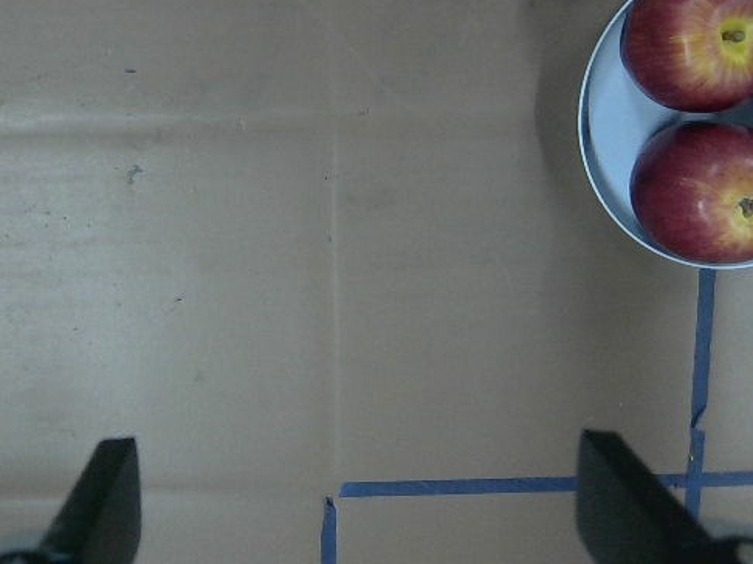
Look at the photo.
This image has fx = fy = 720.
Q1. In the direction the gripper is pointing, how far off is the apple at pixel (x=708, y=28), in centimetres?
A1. Looks like 21 centimetres.

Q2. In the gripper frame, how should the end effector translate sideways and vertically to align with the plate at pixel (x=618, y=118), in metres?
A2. Go 0.18 metres right and 0.07 metres up.

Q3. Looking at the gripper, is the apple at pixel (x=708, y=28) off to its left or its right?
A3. Pretty sure it's right.

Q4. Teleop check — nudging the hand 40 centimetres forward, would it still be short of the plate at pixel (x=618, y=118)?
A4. No.

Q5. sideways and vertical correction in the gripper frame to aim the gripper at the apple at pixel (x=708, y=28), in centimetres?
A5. You'd move 19 centimetres right and 12 centimetres up.

